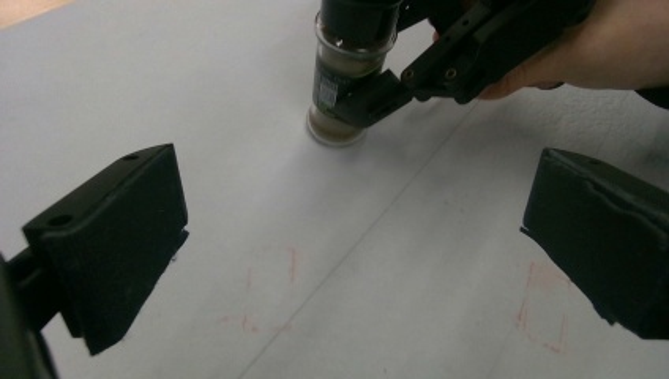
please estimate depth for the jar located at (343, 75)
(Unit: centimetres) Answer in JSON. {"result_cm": 17.4}
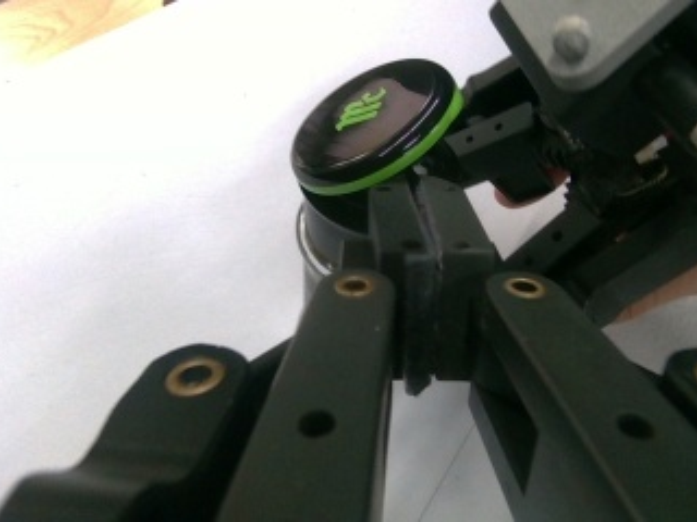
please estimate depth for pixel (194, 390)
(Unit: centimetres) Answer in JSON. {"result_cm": 6.3}
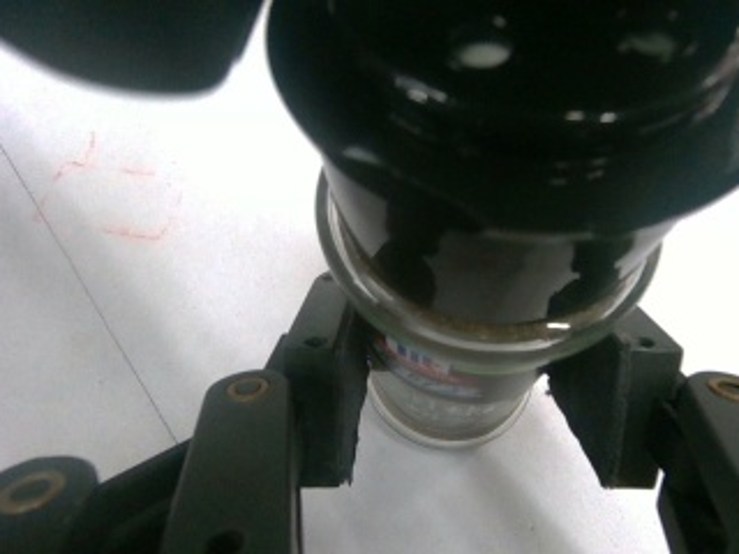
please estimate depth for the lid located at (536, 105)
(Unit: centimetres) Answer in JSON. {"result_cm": 3.3}
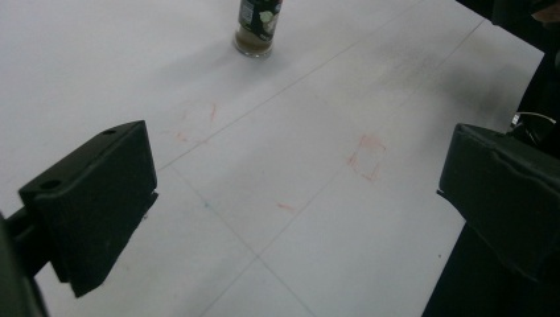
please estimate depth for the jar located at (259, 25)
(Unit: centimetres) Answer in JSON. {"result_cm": 26.0}
